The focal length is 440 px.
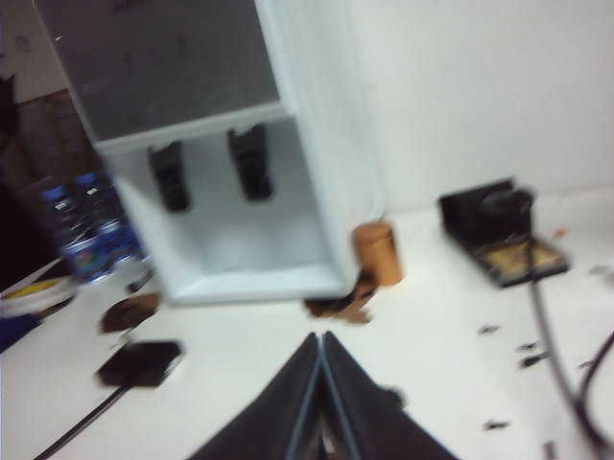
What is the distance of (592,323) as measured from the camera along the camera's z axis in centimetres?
35.1

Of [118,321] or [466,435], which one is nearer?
[466,435]

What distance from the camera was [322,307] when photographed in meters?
0.461

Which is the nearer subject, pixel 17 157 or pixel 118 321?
pixel 118 321

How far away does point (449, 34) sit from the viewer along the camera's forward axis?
1.786 ft

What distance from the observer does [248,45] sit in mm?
367

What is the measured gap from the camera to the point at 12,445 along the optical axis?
0.394 metres

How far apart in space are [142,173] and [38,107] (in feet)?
6.279

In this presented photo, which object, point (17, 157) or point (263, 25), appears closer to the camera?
point (263, 25)

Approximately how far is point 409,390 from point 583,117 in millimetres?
429

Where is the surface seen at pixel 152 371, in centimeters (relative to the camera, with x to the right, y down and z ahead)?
(-15.2, 13.5, 41.4)

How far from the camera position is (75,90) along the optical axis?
0.440m

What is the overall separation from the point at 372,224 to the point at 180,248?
0.802 ft

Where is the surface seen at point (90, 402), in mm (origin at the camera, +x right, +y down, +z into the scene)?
(-214, 168, 423)

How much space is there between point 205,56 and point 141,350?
296mm

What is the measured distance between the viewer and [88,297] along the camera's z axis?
672 mm

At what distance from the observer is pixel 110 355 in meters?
0.499

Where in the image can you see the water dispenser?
(206, 144)
